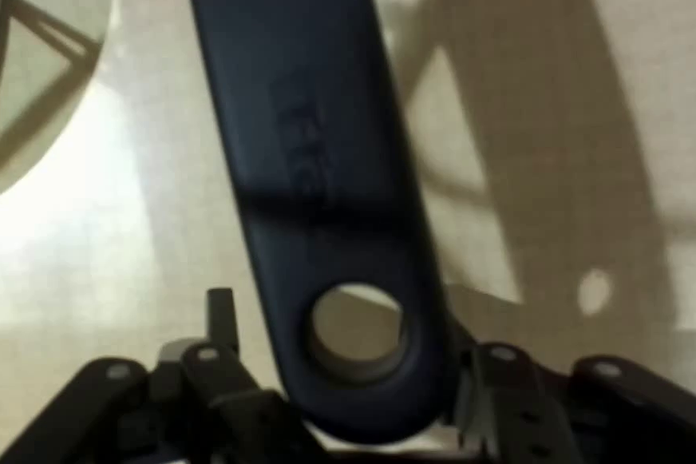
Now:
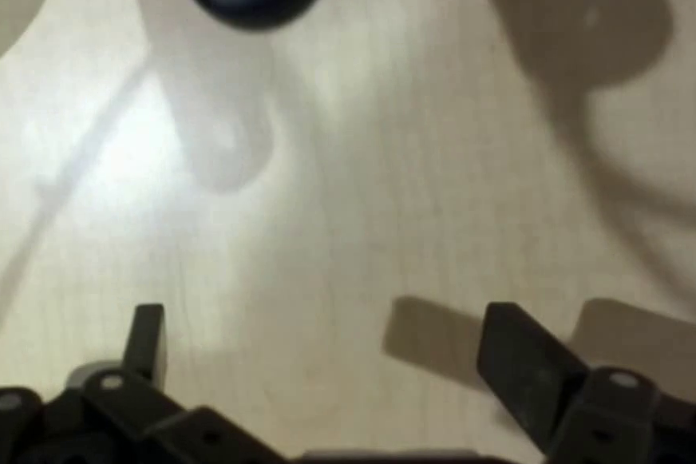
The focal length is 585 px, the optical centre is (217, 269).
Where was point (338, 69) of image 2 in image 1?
hidden
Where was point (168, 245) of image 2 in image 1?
hidden
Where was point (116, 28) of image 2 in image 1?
[143, 191]
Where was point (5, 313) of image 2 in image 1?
out of view
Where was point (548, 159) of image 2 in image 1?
hidden
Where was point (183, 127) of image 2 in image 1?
hidden
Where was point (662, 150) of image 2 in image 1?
out of view
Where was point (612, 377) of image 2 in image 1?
on the gripper
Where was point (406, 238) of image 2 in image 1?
out of view
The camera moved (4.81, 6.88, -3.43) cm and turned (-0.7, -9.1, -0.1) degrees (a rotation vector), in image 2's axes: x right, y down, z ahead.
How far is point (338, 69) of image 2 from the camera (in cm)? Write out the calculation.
Match in image 1: hidden, so can't triangulate
Depth ≈ 20.3 cm
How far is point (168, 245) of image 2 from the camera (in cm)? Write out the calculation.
Match in image 1: hidden, so can't triangulate
Depth ≈ 24.3 cm
